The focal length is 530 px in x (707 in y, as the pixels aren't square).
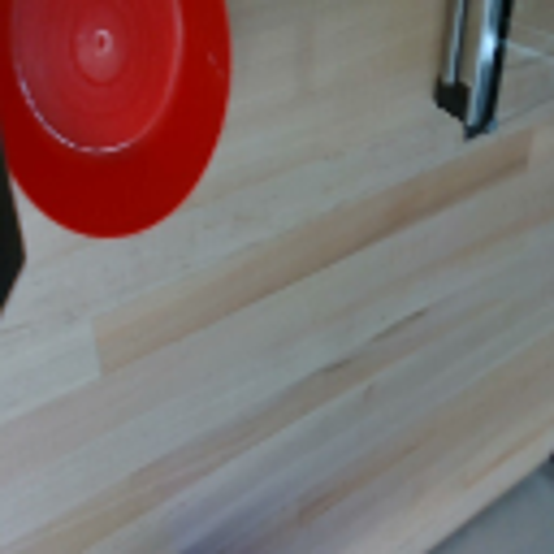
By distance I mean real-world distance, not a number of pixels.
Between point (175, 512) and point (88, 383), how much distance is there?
0.124 m

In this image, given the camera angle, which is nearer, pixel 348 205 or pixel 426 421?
pixel 348 205

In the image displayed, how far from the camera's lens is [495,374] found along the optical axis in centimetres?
60.8

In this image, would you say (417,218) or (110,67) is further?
(417,218)

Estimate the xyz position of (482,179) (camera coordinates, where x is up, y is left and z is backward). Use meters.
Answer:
(0.063, -0.178, -0.469)

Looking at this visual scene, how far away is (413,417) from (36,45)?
427 mm

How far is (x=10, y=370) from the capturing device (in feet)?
1.089

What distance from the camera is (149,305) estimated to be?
361 mm

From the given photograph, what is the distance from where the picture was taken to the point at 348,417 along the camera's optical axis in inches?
19.58

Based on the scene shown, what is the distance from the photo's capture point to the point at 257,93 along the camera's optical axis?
0.338m

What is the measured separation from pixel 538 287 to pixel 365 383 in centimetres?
23.5

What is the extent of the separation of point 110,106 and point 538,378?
57.6 cm

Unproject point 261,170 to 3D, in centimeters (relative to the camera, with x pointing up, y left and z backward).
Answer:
(5.3, 1.1, -35.9)

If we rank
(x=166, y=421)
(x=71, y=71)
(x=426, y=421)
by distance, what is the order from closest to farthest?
(x=71, y=71) < (x=166, y=421) < (x=426, y=421)

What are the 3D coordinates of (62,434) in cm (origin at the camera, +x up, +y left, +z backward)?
(-8.1, 14.5, -36.4)

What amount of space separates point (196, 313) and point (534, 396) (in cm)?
48.8

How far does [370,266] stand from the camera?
0.437 m

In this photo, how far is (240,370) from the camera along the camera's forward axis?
1.364ft

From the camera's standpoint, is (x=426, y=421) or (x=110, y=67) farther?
(x=426, y=421)

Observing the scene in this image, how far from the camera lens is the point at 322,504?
525 millimetres

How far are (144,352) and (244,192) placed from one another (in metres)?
0.109

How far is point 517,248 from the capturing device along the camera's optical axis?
53.8 centimetres

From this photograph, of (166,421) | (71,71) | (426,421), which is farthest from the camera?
(426,421)
